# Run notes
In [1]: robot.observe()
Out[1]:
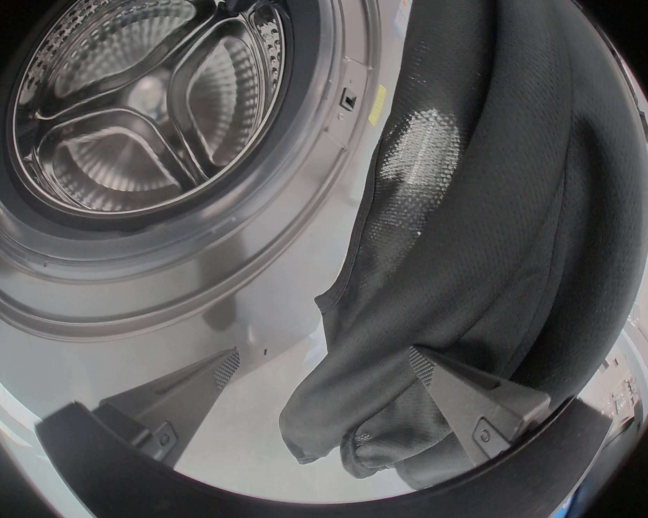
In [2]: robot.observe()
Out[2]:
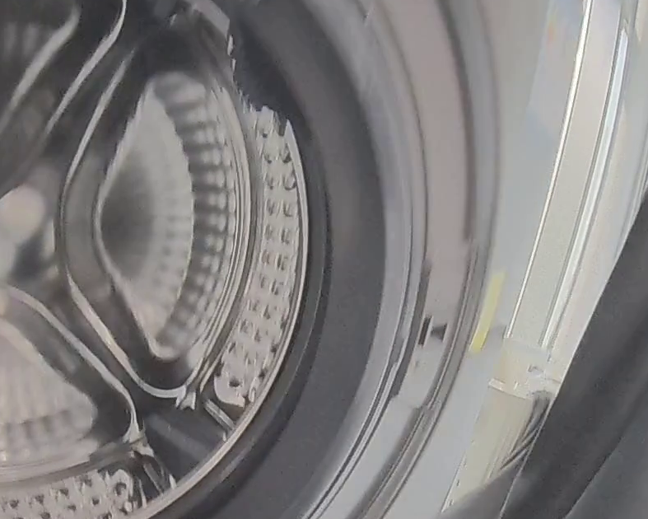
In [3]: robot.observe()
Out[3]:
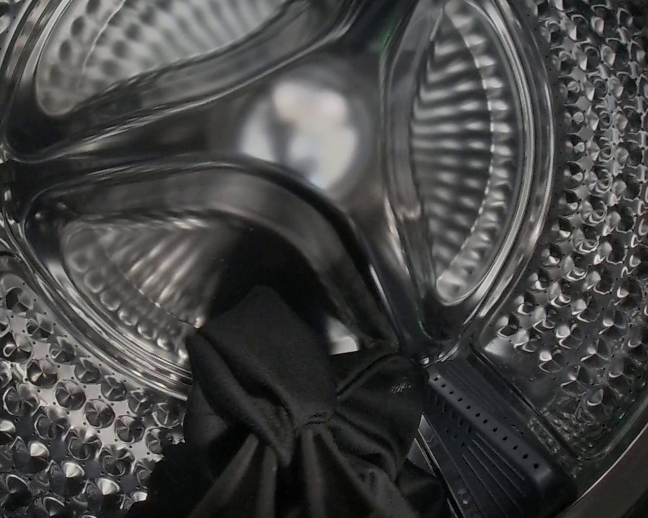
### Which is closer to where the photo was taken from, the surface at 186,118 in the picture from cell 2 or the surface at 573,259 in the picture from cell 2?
The surface at 186,118 in the picture from cell 2

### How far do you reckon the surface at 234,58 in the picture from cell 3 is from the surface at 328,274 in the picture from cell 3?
About 6.3 in

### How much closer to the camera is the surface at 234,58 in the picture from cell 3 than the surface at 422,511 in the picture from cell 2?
6.6 in

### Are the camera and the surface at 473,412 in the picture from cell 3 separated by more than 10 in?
Nope

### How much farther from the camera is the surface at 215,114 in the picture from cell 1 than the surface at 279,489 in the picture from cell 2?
2.8 in

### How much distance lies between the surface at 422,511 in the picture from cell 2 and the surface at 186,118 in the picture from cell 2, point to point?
About 17.4 in

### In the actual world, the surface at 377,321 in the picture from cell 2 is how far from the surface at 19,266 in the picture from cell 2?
About 12.7 in

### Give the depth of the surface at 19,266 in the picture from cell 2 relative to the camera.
About 13.4 in

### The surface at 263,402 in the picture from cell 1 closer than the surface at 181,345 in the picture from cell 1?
Nope

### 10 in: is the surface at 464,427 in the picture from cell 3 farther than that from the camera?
Nope

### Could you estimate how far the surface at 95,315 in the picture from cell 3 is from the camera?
About 7.0 in

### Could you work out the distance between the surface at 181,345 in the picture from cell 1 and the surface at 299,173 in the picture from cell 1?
About 9.2 in

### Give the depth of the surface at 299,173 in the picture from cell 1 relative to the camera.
About 7.0 in

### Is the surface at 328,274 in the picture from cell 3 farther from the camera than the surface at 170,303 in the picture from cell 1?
Yep

